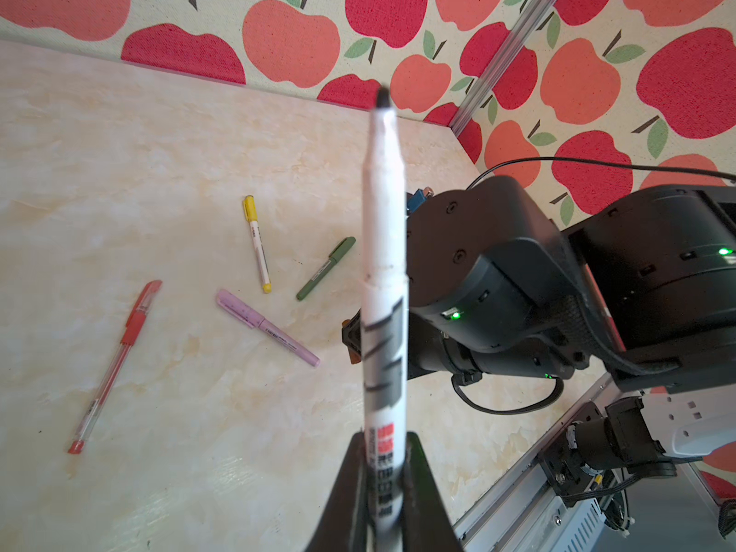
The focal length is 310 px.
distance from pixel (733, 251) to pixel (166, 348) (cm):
41.4
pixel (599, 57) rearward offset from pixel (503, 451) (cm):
20.4
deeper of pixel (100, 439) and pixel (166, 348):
pixel (166, 348)
